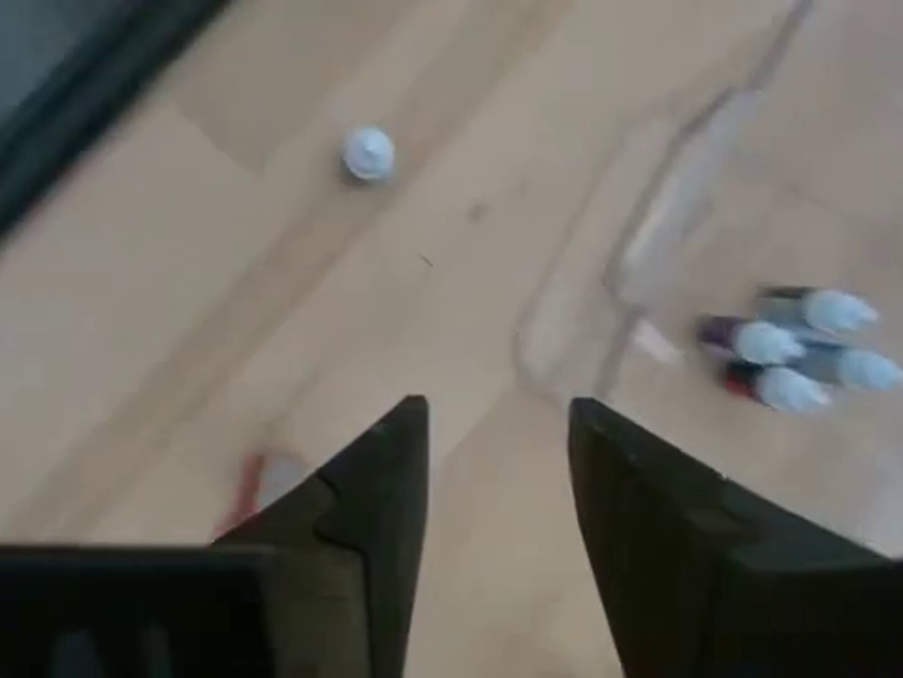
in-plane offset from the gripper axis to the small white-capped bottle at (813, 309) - 153 millimetres right and 27 millimetres down.
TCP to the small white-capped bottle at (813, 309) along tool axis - 157 millimetres.
